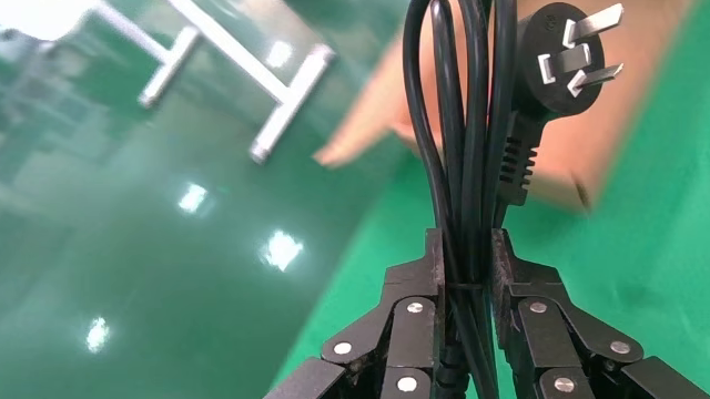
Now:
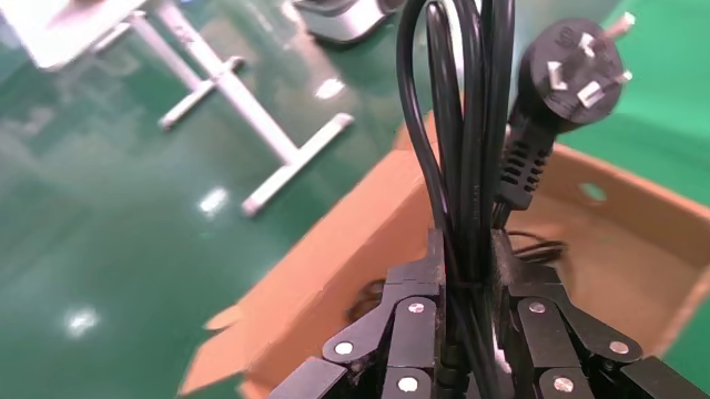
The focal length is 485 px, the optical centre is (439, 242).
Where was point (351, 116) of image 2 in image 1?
[330, 50]
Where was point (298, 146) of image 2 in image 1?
[287, 85]
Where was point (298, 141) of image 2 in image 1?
[285, 80]
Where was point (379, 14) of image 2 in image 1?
out of view
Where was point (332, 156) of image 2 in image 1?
[323, 88]
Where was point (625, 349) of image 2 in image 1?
on the gripper
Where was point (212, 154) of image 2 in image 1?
[204, 117]
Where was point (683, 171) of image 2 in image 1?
out of view
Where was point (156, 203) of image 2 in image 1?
[164, 174]
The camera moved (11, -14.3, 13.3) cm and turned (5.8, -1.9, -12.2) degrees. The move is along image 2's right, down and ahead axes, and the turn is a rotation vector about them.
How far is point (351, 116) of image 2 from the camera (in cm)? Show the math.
Match in image 1: (330, 50)
Lens distortion: small
Corrected for the turn = (330, 50) rotated by (-5.8, 1.9, 12.2) degrees = (386, 89)
Shift in x = 386 - 351 = 35 px
Pixels from centre = 386 - 439 = -53 px
Depth = (focal length * move right - pixels from centre * move ahead) / shift = (485 * 11 - (-53) * 13.3) / 35 = (5335 - (-704.9)) / 35 = 6039.9 / 35 = 172.6 cm
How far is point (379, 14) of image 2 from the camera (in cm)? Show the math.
Match in image 1: out of view, so can't triangulate
Depth ~ 199.8 cm
